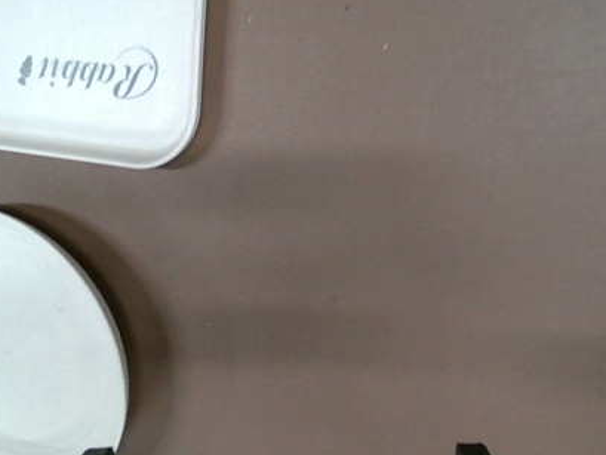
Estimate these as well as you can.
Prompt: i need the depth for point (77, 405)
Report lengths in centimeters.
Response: 35.7 cm

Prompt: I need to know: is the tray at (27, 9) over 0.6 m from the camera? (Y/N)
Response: N

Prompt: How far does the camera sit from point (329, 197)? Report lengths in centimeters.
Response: 29.4 cm

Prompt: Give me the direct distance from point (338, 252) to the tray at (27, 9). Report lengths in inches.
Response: 8.5 in

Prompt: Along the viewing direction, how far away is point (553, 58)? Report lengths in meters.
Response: 0.253 m

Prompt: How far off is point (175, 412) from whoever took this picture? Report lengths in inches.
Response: 13.6 in

